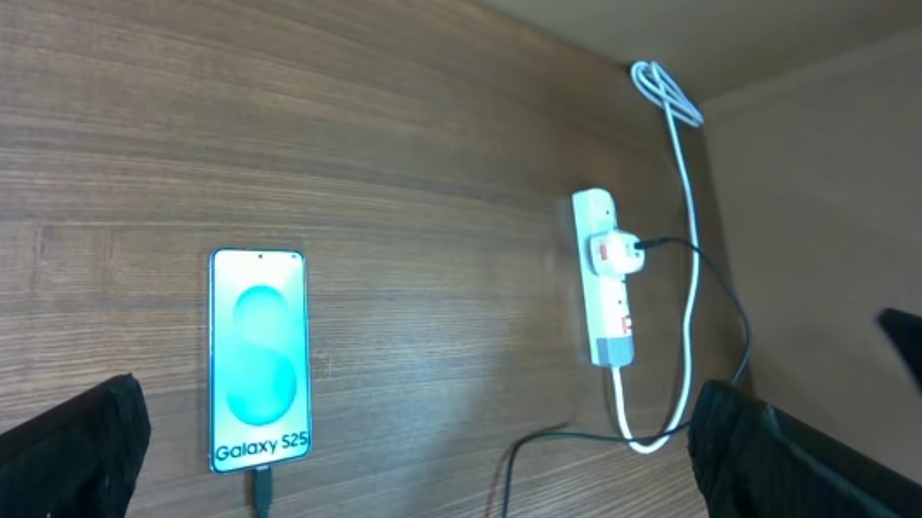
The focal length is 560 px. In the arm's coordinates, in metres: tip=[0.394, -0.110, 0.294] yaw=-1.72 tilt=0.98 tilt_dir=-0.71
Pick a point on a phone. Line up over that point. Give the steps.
Phone: at (259, 362)
Spot straight below the gripper: (94, 393)
Error right in the image ≈ 0.096 m
Error up in the image ≈ 0.021 m
Image right, in the arm's axes = (cos(yaw), sin(yaw)) = (cos(-1.72), sin(-1.72)) = (-0.149, -0.989)
Image up, in the arm's axes = (-sin(yaw), cos(yaw)) = (0.989, -0.149)
Move = error right · image right + error up · image up = 0.096 · (-0.149, -0.989) + 0.021 · (0.989, -0.149) = (0.006, -0.098) m
Target = tip + move = (0.394, -0.110) + (0.006, -0.098) = (0.400, -0.208) m
Length of the move = √(0.006² + (-0.098)²) = 0.098 m
Already lined up (within 0.02 m)? 0.098 ≥ 0.02, so no
